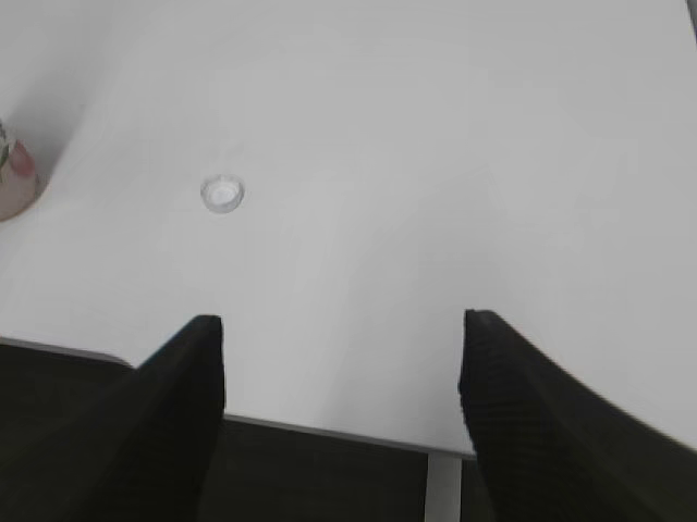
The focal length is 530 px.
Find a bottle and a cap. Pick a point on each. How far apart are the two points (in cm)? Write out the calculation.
Bottle: at (16, 174), depth ≈ 36.5 cm
Cap: at (222, 194), depth ≈ 39.9 cm
Offset in the image plane ≈ 13.1 cm
Depth offset = 39.9 - 36.5 = 3.4 cm
Straight-line distance = √(offset in the image plane² + depth offset²) = √(13.1² + 3.4²) = 13.5 cm
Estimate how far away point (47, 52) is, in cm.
45.9
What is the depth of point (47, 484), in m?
0.062
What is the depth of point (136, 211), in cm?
38.9
